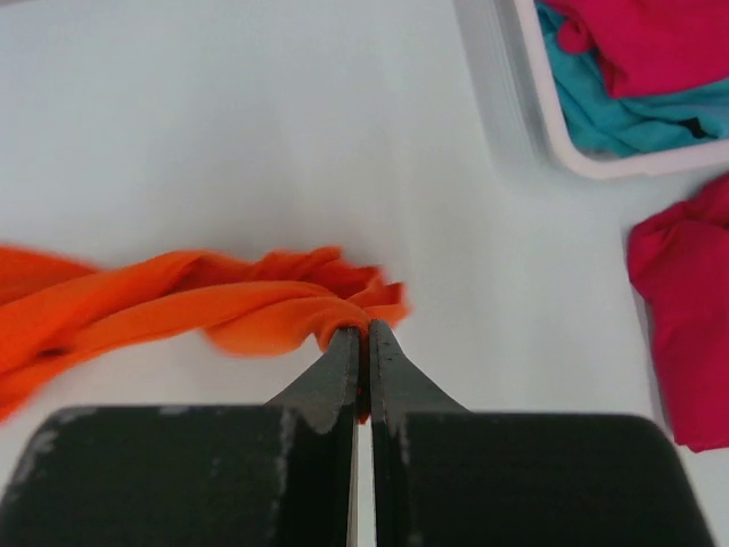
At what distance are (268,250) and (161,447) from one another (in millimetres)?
413

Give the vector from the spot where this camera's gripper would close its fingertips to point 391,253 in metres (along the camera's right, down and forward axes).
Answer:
(0.022, -0.039, 0.279)

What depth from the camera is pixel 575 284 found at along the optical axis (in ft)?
1.364

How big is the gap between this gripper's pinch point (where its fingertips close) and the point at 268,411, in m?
0.116

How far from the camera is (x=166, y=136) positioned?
0.457 metres

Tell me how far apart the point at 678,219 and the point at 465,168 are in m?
0.198

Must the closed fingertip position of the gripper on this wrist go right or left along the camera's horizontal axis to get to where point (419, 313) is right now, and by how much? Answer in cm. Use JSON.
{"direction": "right", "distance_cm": 4.8}

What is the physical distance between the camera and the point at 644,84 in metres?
0.361

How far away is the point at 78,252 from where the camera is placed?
1.469 ft

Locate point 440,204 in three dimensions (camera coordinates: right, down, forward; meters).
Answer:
(0.068, -0.069, 0.431)

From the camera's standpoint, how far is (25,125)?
1.539ft

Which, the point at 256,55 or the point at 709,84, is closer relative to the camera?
the point at 709,84

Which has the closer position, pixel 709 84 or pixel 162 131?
pixel 709 84

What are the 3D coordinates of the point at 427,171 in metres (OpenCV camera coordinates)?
(0.057, -0.102, 0.436)

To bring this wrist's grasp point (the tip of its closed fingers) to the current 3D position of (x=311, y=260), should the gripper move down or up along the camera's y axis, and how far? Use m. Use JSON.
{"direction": "up", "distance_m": 0.031}

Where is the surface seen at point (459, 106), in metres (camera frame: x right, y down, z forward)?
(0.089, -0.169, 0.442)

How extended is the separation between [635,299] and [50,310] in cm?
53.4

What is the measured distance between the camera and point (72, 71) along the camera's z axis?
473 mm

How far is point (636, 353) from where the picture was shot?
40.6 cm

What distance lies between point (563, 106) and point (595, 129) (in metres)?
0.035

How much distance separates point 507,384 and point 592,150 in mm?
226

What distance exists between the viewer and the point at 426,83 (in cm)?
44.7

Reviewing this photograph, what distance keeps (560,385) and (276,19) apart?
0.464 meters

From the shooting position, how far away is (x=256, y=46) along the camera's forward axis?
463 millimetres
